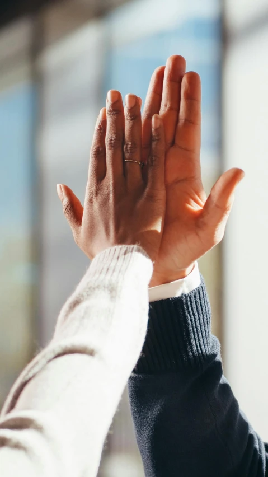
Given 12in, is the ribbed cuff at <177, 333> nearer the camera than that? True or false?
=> False.
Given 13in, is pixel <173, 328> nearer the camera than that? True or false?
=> False.
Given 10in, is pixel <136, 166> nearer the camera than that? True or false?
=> False.
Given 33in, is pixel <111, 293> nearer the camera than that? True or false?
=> True.
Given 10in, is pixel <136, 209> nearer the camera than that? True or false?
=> False.
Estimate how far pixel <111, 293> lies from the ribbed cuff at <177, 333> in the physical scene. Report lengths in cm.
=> Close to 17.4cm.
